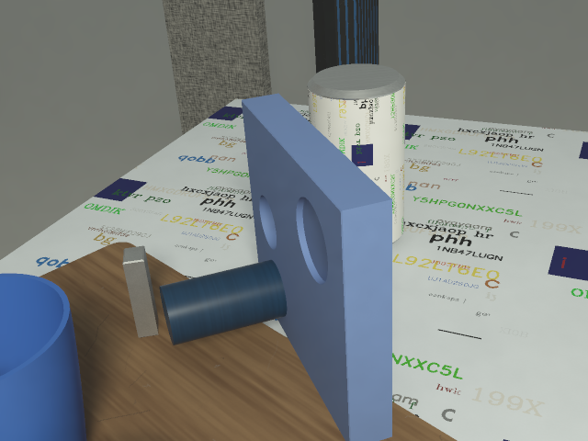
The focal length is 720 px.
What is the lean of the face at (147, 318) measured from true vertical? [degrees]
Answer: Roughly 0°.
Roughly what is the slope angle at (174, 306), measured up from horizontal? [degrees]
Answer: Roughly 41°.
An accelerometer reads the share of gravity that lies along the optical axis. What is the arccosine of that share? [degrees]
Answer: Roughly 61°.
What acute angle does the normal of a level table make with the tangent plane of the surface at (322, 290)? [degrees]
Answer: Roughly 0°.
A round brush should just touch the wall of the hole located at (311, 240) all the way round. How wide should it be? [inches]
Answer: Roughly 1.7 inches.
